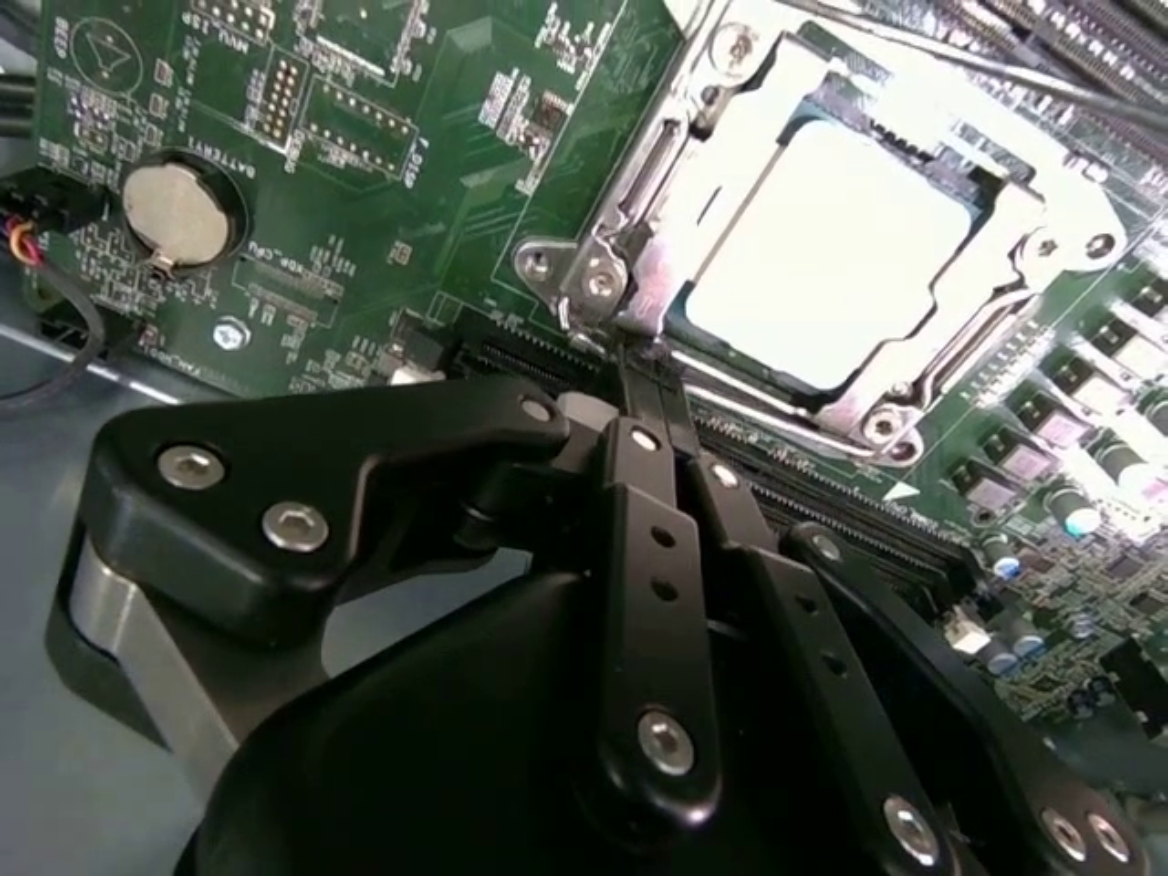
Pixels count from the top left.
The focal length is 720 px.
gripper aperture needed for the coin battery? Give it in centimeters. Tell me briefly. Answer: Just about 2.3 cm.
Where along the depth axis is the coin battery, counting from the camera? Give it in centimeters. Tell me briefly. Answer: About 13.7 cm from the camera.
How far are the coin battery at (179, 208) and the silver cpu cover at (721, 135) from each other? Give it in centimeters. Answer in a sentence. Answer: The distance is about 10.2 cm.
